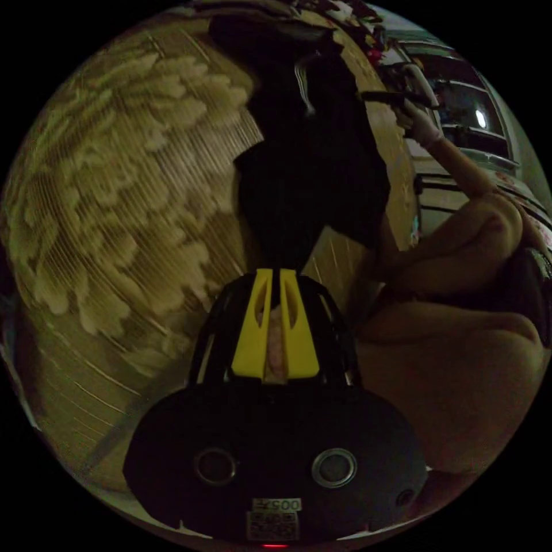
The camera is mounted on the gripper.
<question>Which object has the greater depth, the spot at (149, 187) or the spot at (231, 175)? Answer in a sentence.</question>
<answer>Comparing how far the spot at (149, 187) and the spot at (231, 175) are from the camera, the farther is the spot at (231, 175).</answer>
<question>What's the distance to the spot at (149, 338) from the camera position? Roughly is fine. Answer in a sentence.</question>
<answer>The camera sees the spot at (149, 338) at a depth of 130 mm.</answer>
<question>What's the additional depth of the spot at (236, 249) compared with the spot at (185, 281)? Roughly is fine. Answer in a sentence.</question>
<answer>Relative to the spot at (185, 281), the spot at (236, 249) is further back by 25 mm.</answer>
<question>What is the distance between the camera and the spot at (169, 309)? Roughly is fine. Answer in a sentence.</question>
<answer>The spot at (169, 309) lies at roughly 140 mm from the camera.</answer>
<question>Find the distance between the spot at (222, 180) and the camera. Roughly is fine. Answer in a sentence.</question>
<answer>Looking through the camera, the spot at (222, 180) is about 138 mm away.</answer>
